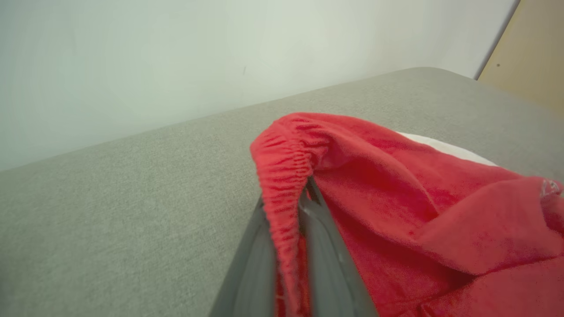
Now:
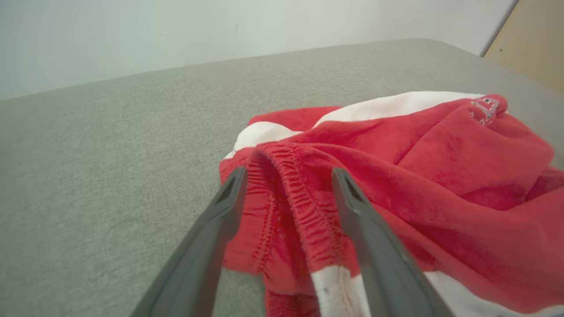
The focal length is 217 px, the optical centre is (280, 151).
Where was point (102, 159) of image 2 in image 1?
[135, 246]
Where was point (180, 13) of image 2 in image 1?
[191, 63]
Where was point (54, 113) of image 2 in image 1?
[79, 188]
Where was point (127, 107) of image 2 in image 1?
[151, 178]
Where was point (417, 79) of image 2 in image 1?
[429, 122]
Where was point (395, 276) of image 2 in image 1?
on the gripper
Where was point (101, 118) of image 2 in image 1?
[127, 193]
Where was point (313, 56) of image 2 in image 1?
[323, 102]
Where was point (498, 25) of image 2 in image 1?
[492, 43]
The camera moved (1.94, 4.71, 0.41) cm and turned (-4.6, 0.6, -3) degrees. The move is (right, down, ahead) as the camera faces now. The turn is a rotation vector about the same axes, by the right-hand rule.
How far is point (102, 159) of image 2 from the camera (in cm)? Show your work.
Same point in image 1: (135, 246)
Lens distortion: small
Without the rotation = (135, 246) rotated by (4.6, -0.6, 3) degrees = (132, 219)
Parallax in y = 219 - 159 = 60 px
Pixels from centre = 219 - 151 = 68 px
Depth = (focal length * move down - pixels from centre * move ahead) / parallax = (217 * 4.71 - 68 * 0.41) / 60 = (1022.07 - 27.88) / 60 = 994.19 / 60 = 16.6 cm
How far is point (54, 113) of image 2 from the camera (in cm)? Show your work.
Same point in image 1: (79, 188)
Lens distortion: too large to triangulate
Estimated depth ~ 20.3 cm
